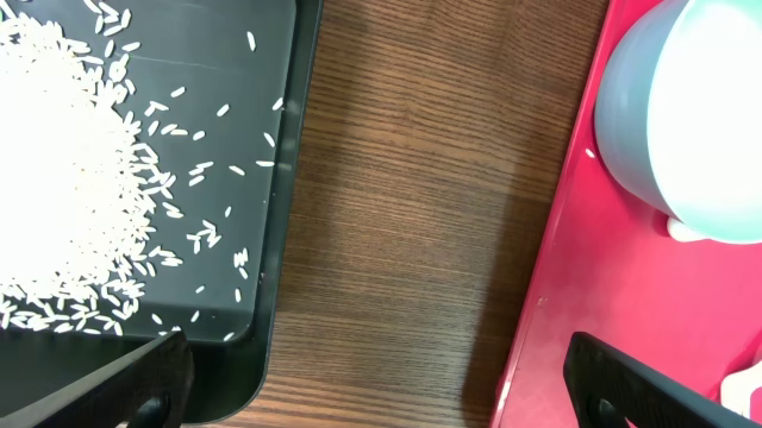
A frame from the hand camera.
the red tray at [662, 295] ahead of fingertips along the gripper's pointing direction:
11.2 cm.
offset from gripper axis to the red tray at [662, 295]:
16.6 cm right; 7.0 cm down.
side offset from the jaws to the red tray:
16.6 cm right.
